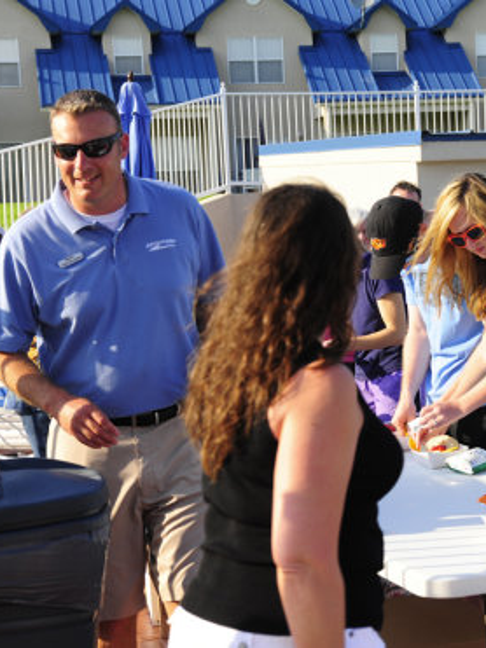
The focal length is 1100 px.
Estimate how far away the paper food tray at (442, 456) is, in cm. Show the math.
Opposite edges: (410, 454), (467, 449)
Physical size ≈ 19.9 cm
Apparent size = √((467 - 410)² + (454 - 449)²) = 57 px
Depth = focal length × physical size / apparent size = 1100 × 19.9 / 57 = 384.0 cm
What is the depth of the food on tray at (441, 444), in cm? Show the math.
Opposite edges: (423, 446), (459, 446)
Physical size ≈ 12.8 cm
Apparent size = 459 - 423 = 36 px
Depth = focal length × physical size / apparent size = 1100 × 12.8 / 36 = 391.1 cm
